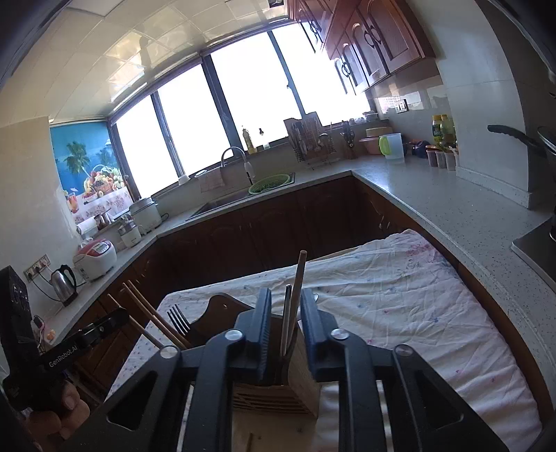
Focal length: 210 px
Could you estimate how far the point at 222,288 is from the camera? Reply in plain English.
It's roughly 55 cm from the lens.

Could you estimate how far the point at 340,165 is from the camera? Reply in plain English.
It's roughly 135 cm from the lens.

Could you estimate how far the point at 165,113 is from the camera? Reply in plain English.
It's roughly 167 cm from the lens.

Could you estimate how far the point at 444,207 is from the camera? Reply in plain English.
It's roughly 44 cm from the lens.

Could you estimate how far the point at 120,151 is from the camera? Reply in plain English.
It's roughly 177 cm from the lens.

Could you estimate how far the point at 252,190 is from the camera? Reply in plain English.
It's roughly 145 cm from the lens.

